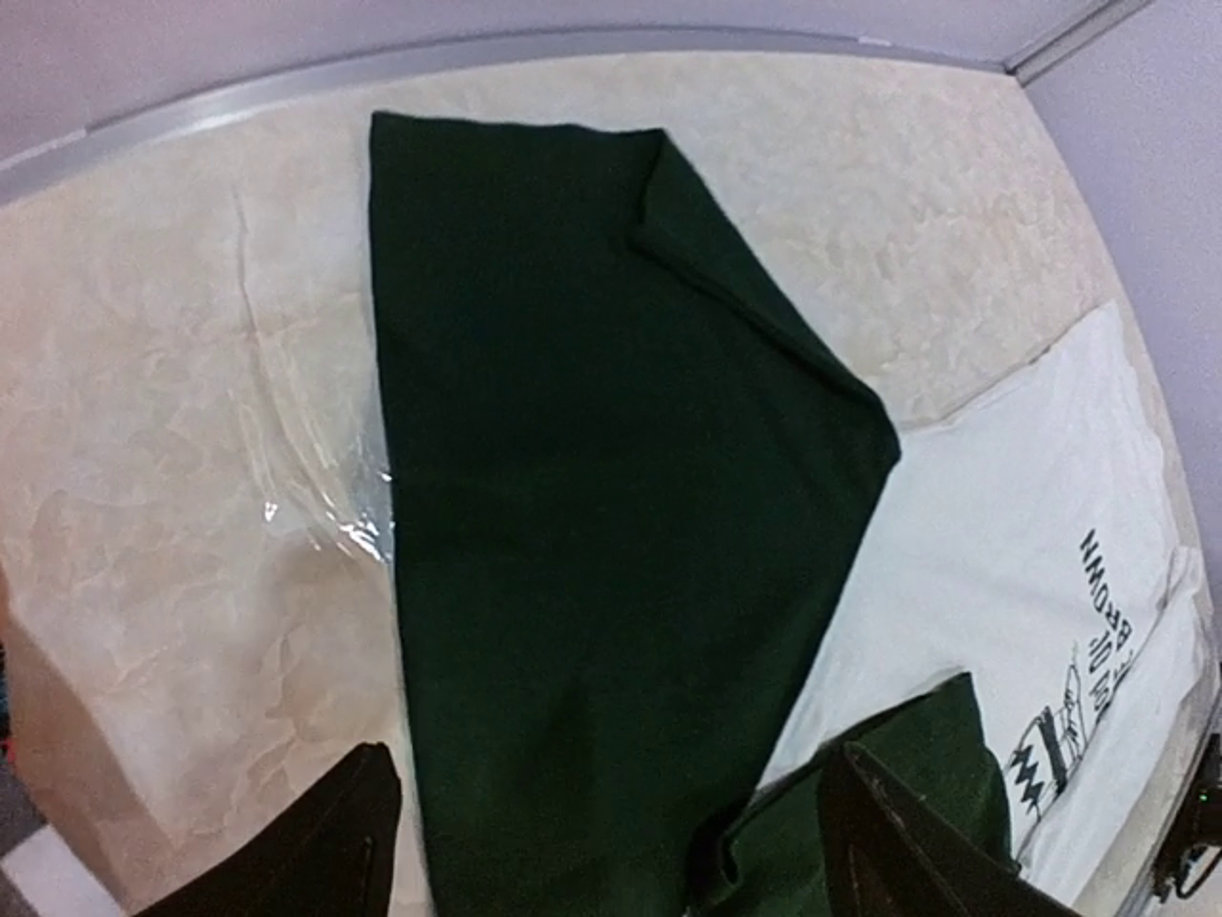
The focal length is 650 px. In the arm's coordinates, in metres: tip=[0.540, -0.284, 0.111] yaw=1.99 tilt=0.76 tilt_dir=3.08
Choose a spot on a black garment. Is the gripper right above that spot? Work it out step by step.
Black garment: pixel (638, 463)
Going straight down, the gripper lands at: (465, 685)
Offset right in the image ≈ 0.059 m
Offset up in the image ≈ 0.076 m
Image right, in the arm's axes = (cos(yaw), sin(yaw)) = (cos(1.99), sin(1.99)) = (-0.407, 0.913)
Image up, in the arm's axes = (-sin(yaw), cos(yaw)) = (-0.913, -0.407)
Move = offset right * image right + offset up * image up = 0.059 * (-0.407, 0.913) + 0.076 * (-0.913, -0.407) = (-0.093, 0.023) m
Target = tip + move = (0.540, -0.284) + (-0.093, 0.023) = (0.447, -0.261) m
Length of the move = sqrt((-0.093)^2 + 0.023^2) = 0.096 m
Lined up (within 0.02 m)? 0.096 >= 0.02, so no
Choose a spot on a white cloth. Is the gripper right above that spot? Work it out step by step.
White cloth: pixel (1012, 564)
Going straight down, the gripper lands at: (465, 685)
Offset right in the image ≈ 0.293 m
Offset up in the image ≈ 0.037 m
Image right, in the arm's axes = (cos(yaw), sin(yaw)) = (cos(1.99), sin(1.99)) = (-0.407, 0.913)
Image up, in the arm's axes = (-sin(yaw), cos(yaw)) = (-0.913, -0.407)
Move = offset right * image right + offset up * image up = 0.293 * (-0.407, 0.913) + 0.037 * (-0.913, -0.407) = (-0.153, 0.252) m
Target = tip + move = (0.540, -0.284) + (-0.153, 0.252) = (0.387, -0.032) m
Length of the move = sqrt((-0.153)^2 + 0.252^2) = 0.295 m
Lined up (within 0.02 m)? 0.295 >= 0.02, so no
